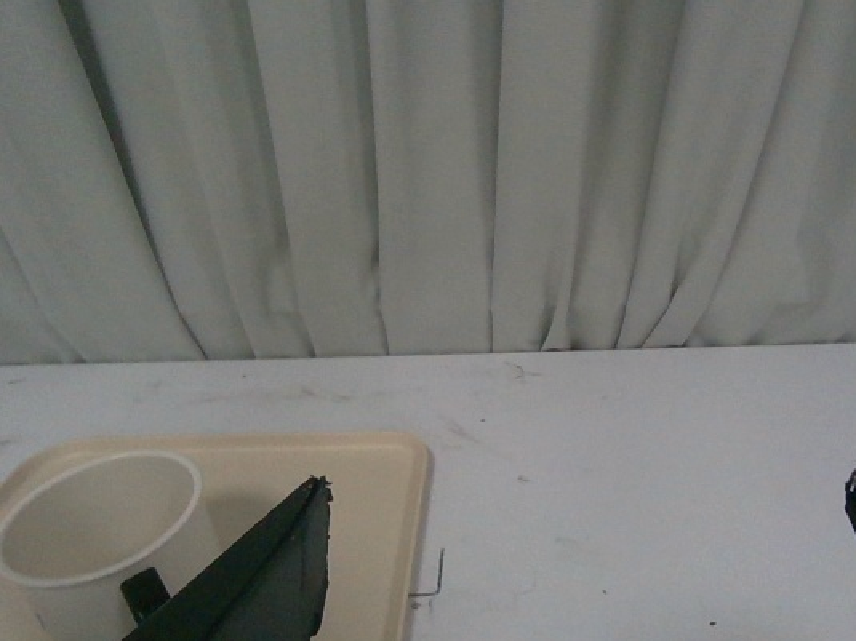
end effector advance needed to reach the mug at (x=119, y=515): 189 millimetres
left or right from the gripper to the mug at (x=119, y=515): left
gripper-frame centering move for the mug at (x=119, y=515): 237 millimetres to the left, then 203 millimetres down
